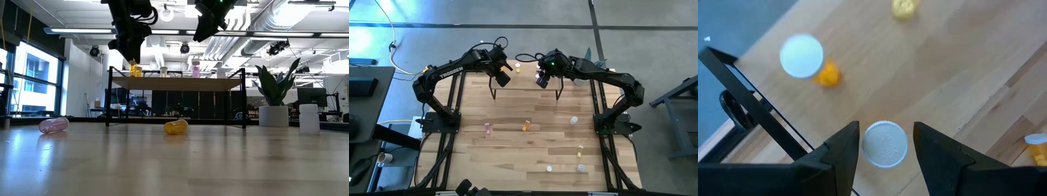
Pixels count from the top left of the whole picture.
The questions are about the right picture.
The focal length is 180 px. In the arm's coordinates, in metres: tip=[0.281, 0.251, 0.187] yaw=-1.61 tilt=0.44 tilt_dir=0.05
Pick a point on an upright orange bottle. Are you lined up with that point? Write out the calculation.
Upright orange bottle: at (884, 144)
Where the gripper would land: (889, 130)
Gap right in the image ≈ -0.004 m
Gap up in the image ≈ -0.007 m
Image right, in the arm's axes = (cos(yaw), sin(yaw)) = (cos(-1.61), sin(-1.61)) = (-0.039, -0.999)
Image up, in the arm's axes = (-sin(yaw), cos(yaw)) = (0.999, -0.039)
Move = gap right × image right + gap up × image up = -0.004 × (-0.039, -0.999) + (-0.007) × (0.999, -0.039) = (-0.007, 0.004) m
Target = tip + move = (0.281, 0.251) + (-0.007, 0.004) = (0.274, 0.255) m
Length of the move = √((-0.007)² + 0.004²) = 0.008 m
Lined up (within 0.02 m)? 0.008 < 0.02, so yes
